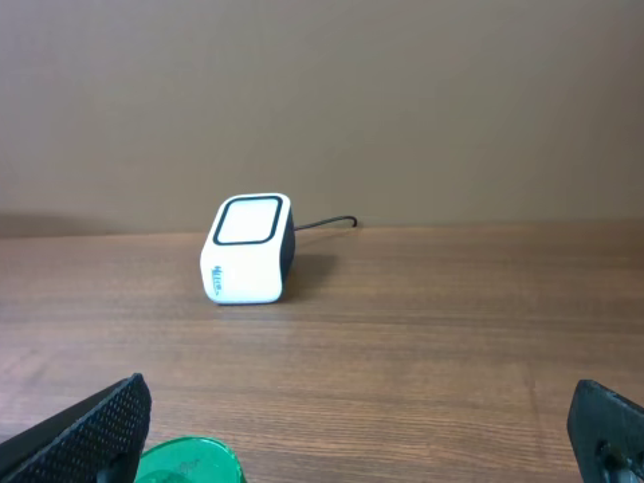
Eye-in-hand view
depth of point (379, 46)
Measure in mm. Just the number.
533

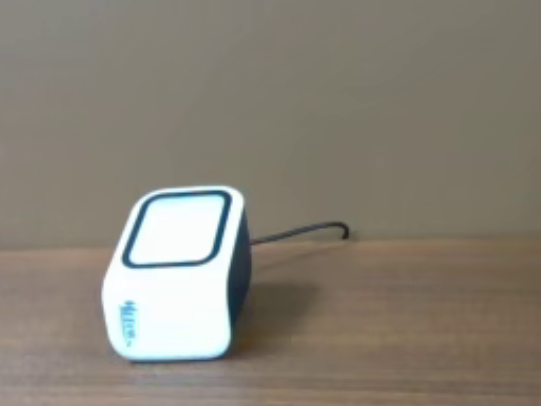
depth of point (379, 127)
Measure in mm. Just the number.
603

